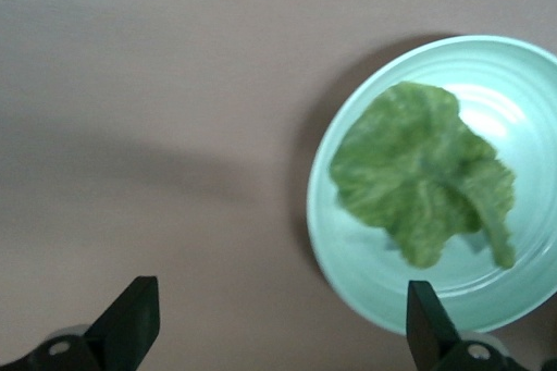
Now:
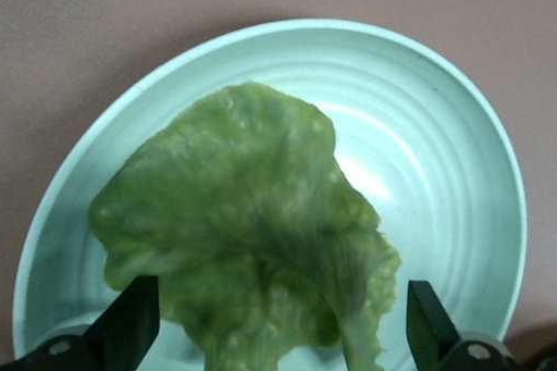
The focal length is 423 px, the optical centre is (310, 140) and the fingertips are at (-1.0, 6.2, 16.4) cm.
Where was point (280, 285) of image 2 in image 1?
[439, 197]
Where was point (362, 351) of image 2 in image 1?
[497, 233]
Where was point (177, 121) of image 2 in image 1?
[365, 112]
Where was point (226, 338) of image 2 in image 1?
[412, 230]
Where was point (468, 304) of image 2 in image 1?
out of view
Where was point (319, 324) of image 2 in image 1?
[467, 218]
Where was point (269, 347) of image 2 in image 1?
[438, 233]
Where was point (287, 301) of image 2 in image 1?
[445, 206]
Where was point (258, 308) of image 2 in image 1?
[428, 211]
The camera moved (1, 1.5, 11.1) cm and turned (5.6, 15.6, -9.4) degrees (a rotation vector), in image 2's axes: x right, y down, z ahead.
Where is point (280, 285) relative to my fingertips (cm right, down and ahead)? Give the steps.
Match in image 1: (439, 197)
Lens distortion: small
Corrected for the turn = (439, 197) rotated by (-5.6, -15.6, 9.4) degrees = (308, 247)
Disparity in y = 247 - 285 = -38 px
Pixels from centre = 247 - 140 = 107 px
Depth = (focal length · move down - pixels from centre · move ahead) / disparity = (423 · 1.5 - 107 · 11.1) / (-38) = (634.5 - 1187.7) / (-38) = -553.2 / (-38) = 14.6 cm
Right of the camera = (x - centre x) · depth / focal length = (280 - 310) · 14.6 / 423 = -1.0 cm
Down from the camera = (y - centre y) · depth / focal length = (285 - 140) · 14.6 / 423 = 5.0 cm
From the fingertips = (right, down, depth) - fingertips = (-1.0, 5.0, 14.6) - (-1.0, 6.2, 16.4) = (0.0, -1.2, -1.8) cm
Between the fingers? maybe
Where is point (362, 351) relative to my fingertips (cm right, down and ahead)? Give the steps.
Match in image 1: (497, 233)
Lens distortion: small
Corrected for the turn = (497, 233) rotated by (-5.6, -15.6, 9.4) degrees = (355, 288)
Disparity in y = 288 - 351 = -63 px
Pixels from centre = 288 - 140 = 148 px
Depth = (focal length · move down - pixels from centre · move ahead) / disparity = (423 · 1.5 - 148 · 11.1) / (-63) = (634.5 - 1642.8) / (-63) = -1008.3 / (-63) = 16.0 cm
Right of the camera = (x - centre x) · depth / focal length = (362 - 310) · 16.0 / 423 = 2.0 cm
Down from the camera = (y - centre y) · depth / focal length = (351 - 140) · 16.0 / 423 = 8.0 cm
From the fingertips = (right, down, depth) - fingertips = (2.0, 8.0, 16.0) - (-1.0, 6.2, 16.4) = (3.0, 1.8, -0.4) cm
Between the fingers? no
